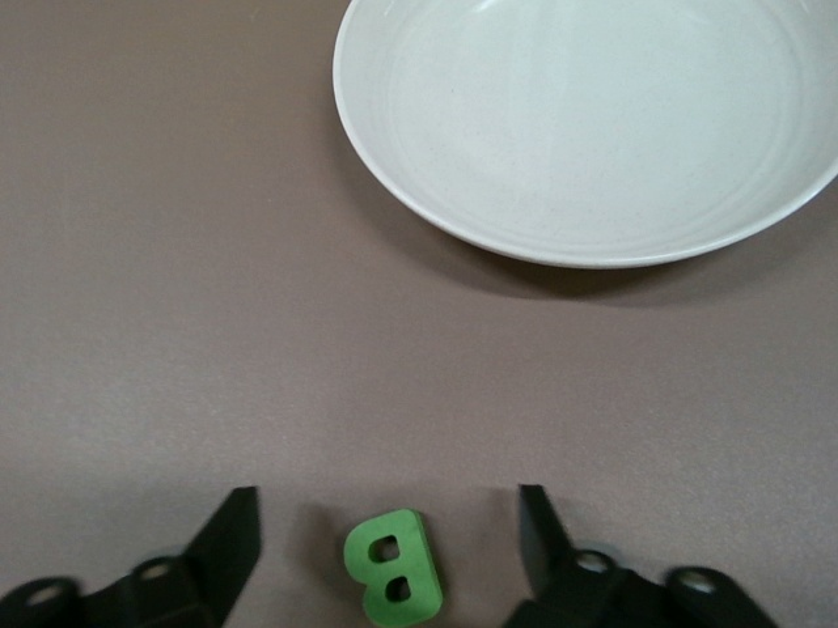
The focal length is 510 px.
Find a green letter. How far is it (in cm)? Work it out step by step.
Pixel: (388, 559)
Edges: (360, 581), (431, 559)
Span in pixels = sqrt((431 - 360)**2 + (581 - 559)**2) = 74 px
Real span ~ 2.2 cm
Distance from the camera = focal length * real span / span in pixels = 510 * 2.2 / 74 = 15.2 cm
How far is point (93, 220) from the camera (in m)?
0.227
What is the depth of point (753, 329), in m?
0.172
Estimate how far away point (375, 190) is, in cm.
21.2
